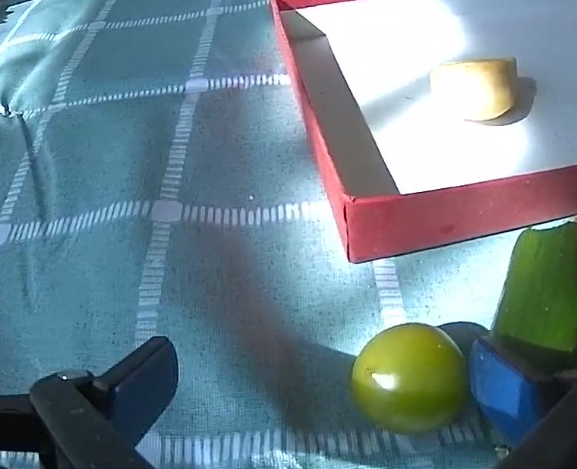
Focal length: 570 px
the spot at x=503, y=51 depth value - 30.2 cm
3D dist the spot at x=139, y=298 to the spot at x=503, y=51 - 24.2 cm
depth reading for the spot at x=292, y=382 - 18.2 cm
foreground pick, the spot at x=563, y=457 vs the spot at x=416, y=174 - the spot at x=563, y=457
farther from viewpoint the spot at x=177, y=341 vs the spot at x=185, y=127 - the spot at x=185, y=127
estimated depth of the spot at x=139, y=298 - 20.7 cm
